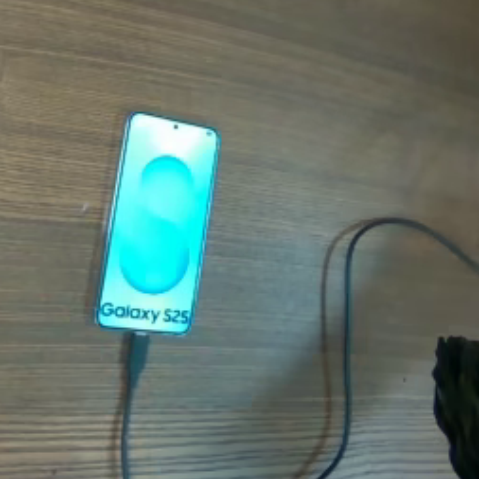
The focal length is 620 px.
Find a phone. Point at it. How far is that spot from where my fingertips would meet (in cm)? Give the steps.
Where the fingertips would meet: pixel (156, 368), depth ≈ 9.5 cm
Phone: pixel (171, 148), depth ≈ 42.5 cm
Ahead = object depth - fingertip depth = 42.5 - 9.5 = 33.0 cm
Right of the fingertips ≈ 0.7 cm
Down from the fingertips ≈ -3.6 cm
Straight-line distance = sqrt(ahead^2 + right^2 + down^2) = sqrt(33.0^2 + 0.7^2 + (-3.6)^2) = 33.2 cm
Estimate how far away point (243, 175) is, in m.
0.457
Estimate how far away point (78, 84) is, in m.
0.410
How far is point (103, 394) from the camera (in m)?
0.407
